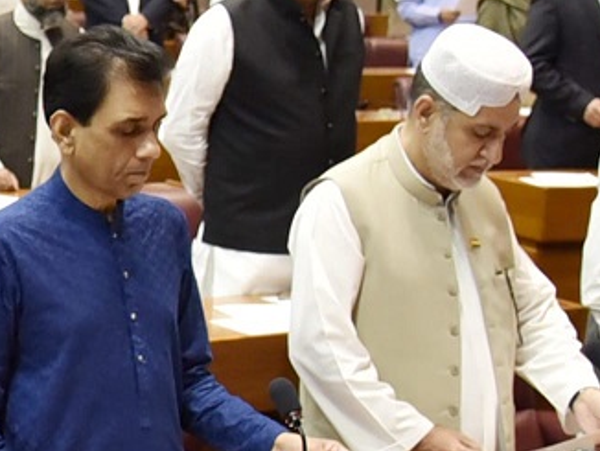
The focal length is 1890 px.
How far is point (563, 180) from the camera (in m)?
6.113
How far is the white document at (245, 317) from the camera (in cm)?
433.2
